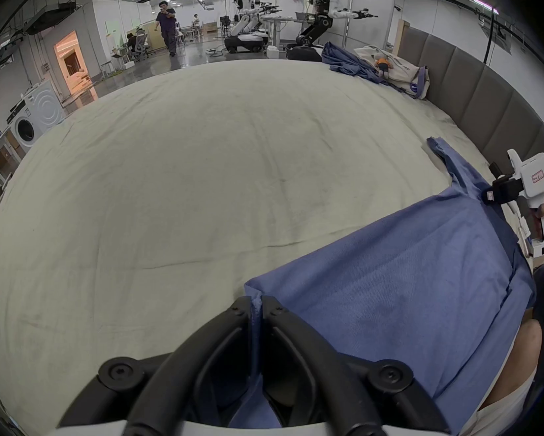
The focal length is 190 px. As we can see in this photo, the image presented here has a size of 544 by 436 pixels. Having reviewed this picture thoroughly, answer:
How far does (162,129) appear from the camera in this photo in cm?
26.3

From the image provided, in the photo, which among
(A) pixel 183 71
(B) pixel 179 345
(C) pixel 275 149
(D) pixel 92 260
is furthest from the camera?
(A) pixel 183 71

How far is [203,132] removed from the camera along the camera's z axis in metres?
0.255

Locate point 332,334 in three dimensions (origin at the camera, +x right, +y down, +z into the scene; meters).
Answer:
(0.046, 0.086, 0.118)

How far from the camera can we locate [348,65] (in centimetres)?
56.1

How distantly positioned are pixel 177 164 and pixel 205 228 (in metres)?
0.109

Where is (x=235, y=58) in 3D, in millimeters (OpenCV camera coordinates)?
(-549, -2677, 2358)

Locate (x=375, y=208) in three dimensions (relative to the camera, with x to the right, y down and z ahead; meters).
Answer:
(0.119, -0.010, 0.196)

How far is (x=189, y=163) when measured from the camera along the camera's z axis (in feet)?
0.709

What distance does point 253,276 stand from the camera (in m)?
0.148

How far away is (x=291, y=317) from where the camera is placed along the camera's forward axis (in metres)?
0.084

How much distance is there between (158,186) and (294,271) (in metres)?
0.179

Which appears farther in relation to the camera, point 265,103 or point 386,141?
point 265,103

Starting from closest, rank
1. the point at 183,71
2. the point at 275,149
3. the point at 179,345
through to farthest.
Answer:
the point at 179,345
the point at 275,149
the point at 183,71

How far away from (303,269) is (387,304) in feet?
0.266

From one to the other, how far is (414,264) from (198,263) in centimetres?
20.5

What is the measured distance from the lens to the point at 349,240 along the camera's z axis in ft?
0.511

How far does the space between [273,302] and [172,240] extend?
11.5 cm

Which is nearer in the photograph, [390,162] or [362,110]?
[390,162]

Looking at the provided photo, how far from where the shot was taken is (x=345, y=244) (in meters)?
0.153

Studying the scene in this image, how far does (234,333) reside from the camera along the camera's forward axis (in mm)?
73

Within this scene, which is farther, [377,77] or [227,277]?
[377,77]

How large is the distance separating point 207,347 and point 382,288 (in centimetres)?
14.3
